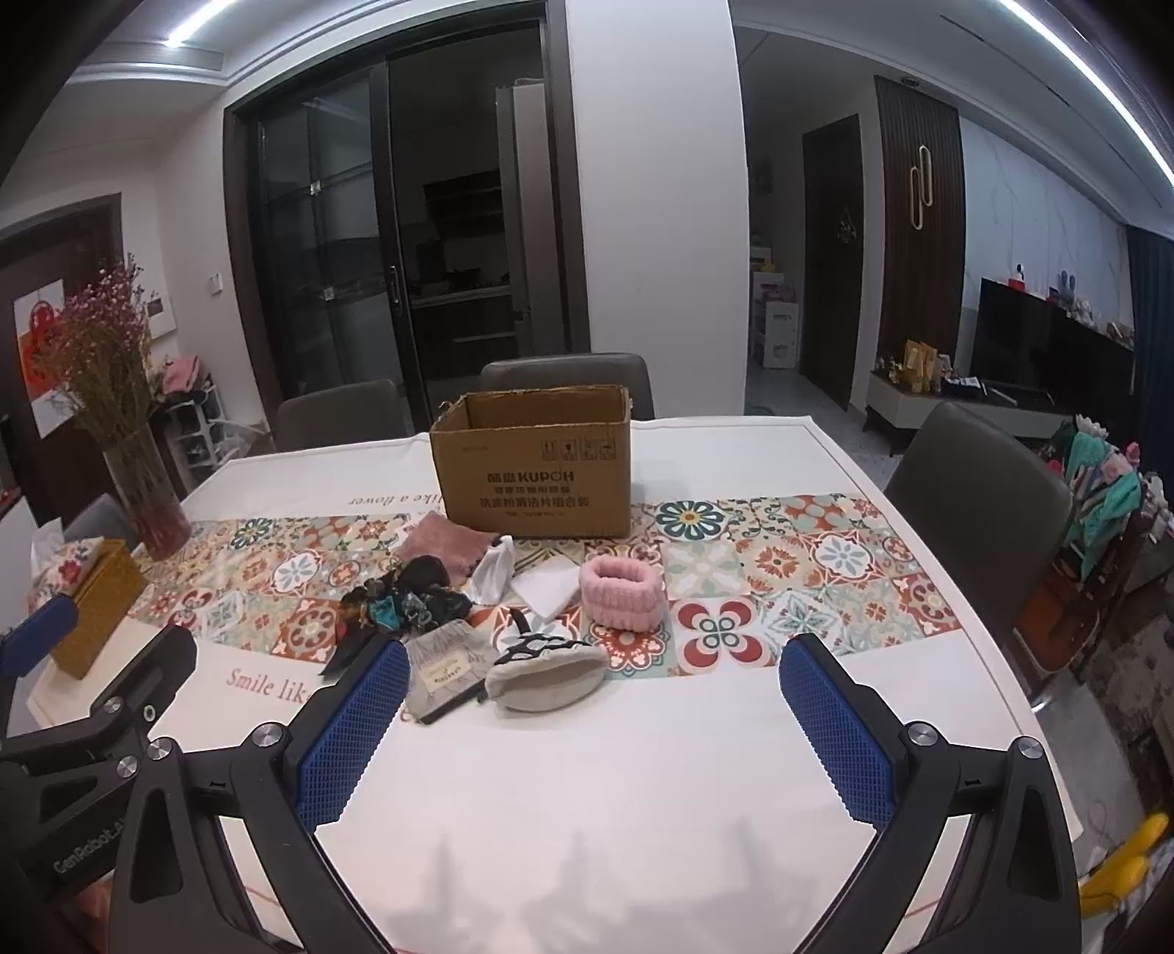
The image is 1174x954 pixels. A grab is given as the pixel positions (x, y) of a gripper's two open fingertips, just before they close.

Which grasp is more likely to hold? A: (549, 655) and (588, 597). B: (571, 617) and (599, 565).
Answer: B

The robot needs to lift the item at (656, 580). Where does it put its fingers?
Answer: [[577, 603], [668, 595]]

